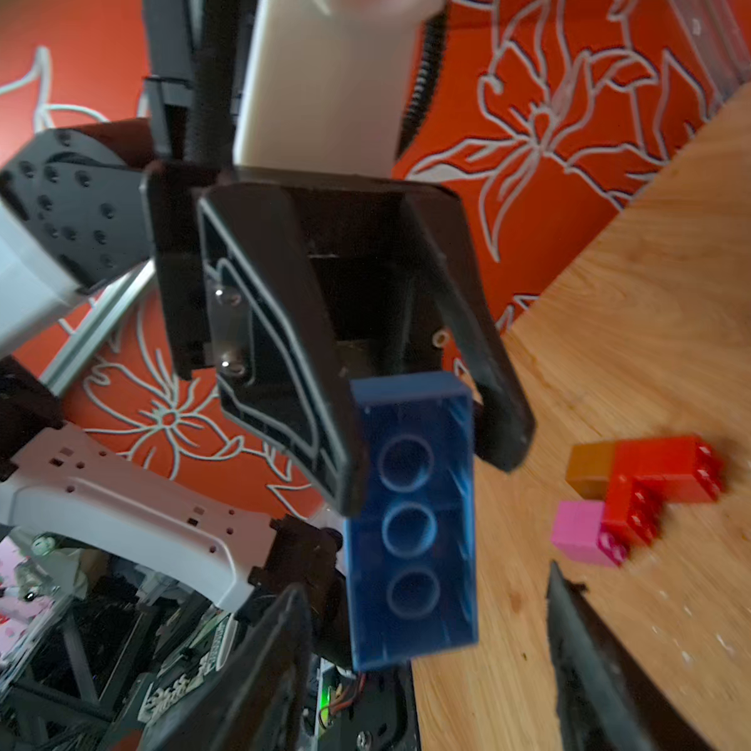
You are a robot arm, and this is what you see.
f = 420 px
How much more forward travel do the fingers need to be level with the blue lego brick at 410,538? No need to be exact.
2 centimeters

